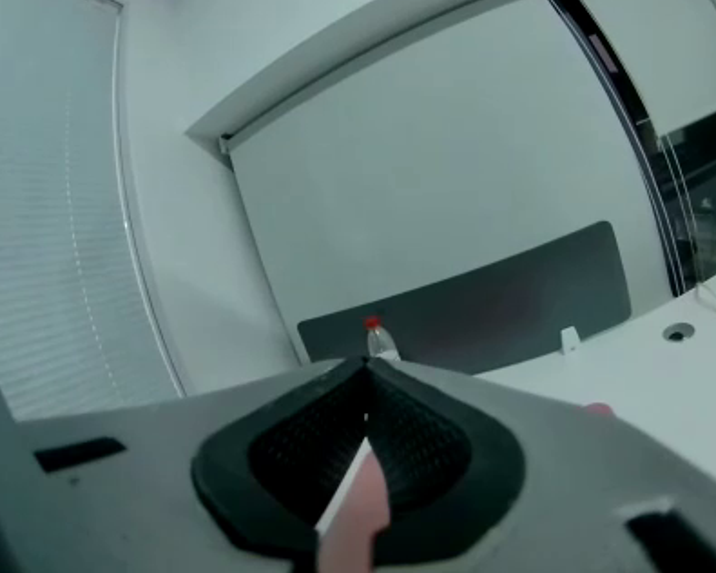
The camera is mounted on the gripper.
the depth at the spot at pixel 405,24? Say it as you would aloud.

Six hundred sixteen millimetres.

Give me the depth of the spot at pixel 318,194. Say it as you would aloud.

Eight hundred seventy-seven millimetres.

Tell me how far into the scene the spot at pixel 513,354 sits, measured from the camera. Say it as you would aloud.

Six hundred fifteen millimetres.

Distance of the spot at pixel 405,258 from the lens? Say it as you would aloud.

Eight hundred thirty-one millimetres.

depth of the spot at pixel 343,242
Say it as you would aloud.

Eight hundred eighty-eight millimetres.

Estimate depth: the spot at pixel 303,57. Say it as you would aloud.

Six hundred seventy-three millimetres.

